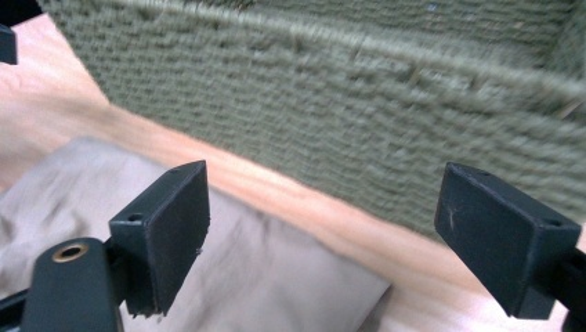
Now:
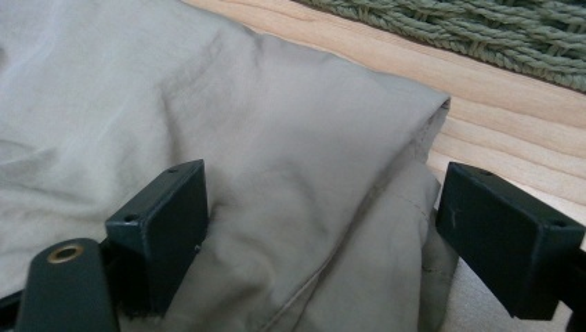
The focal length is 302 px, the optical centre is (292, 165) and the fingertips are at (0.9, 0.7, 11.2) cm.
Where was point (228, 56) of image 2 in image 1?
[245, 236]
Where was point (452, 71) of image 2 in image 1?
[402, 245]
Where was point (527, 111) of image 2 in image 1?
[454, 281]
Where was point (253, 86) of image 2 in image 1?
[261, 260]
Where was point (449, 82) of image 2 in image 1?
[400, 254]
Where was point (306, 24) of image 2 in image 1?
[300, 199]
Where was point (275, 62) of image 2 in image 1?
[276, 243]
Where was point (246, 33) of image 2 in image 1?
[258, 218]
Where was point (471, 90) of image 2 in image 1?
[415, 262]
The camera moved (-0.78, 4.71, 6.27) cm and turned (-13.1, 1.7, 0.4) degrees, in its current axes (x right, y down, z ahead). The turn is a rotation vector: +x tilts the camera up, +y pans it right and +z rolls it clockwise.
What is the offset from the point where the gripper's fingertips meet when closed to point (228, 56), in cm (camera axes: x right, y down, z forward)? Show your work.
Match in image 1: (245, 236)
Lens distortion: small
With the camera's turn undone = (245, 236) rotated by (13.1, -1.7, -0.4) degrees = (237, 166)
Parallax in y = 166 - 56 = 110 px
Pixels from centre = 166 - 165 = 1 px
Depth = (focal length × move down - pixels from centre × move ahead) / parallax = (302 × 4.71 - 1 × 6.27) / 110 = (1422.42 - 6.27) / 110 = 1416.15 / 110 = 12.9 cm
Right of the camera = (x - centre x) × depth / focal length = (228 - 292) × 12.9 / 302 = -2.7 cm
Down from the camera = (y - centre y) × depth / focal length = (56 - 165) × 12.9 / 302 = -4.7 cm
From the fingertips = (right, down, depth) - fingertips = (-2.7, -4.7, 12.9) - (0.9, 0.7, 11.2) = (-3.6, -5.4, 1.7) cm
Is that point where the fingertips would close? no
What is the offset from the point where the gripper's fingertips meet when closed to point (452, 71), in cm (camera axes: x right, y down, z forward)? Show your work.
Match in image 1: (402, 245)
Lens distortion: small
With the camera's turn undone = (402, 245) rotated by (13.1, -1.7, -0.4) degrees = (389, 173)
Parallax in y = 173 - 71 = 102 px
Pixels from centre = 173 - 165 = 8 px
Depth = (focal length × move down - pixels from centre × move ahead) / parallax = (302 × 4.71 - 8 × 6.27) / 102 = (1422.42 - 50.16) / 102 = 1372.26 / 102 = 13.5 cm
Right of the camera = (x - centre x) × depth / focal length = (452 - 292) × 13.5 / 302 = 7.2 cm
Down from the camera = (y - centre y) × depth / focal length = (71 - 165) × 13.5 / 302 = -4.2 cm
From the fingertips = (right, down, depth) - fingertips = (7.2, -4.2, 13.5) - (0.9, 0.7, 11.2) = (6.3, -4.9, 2.3) cm
Is that point where the fingertips would close? no
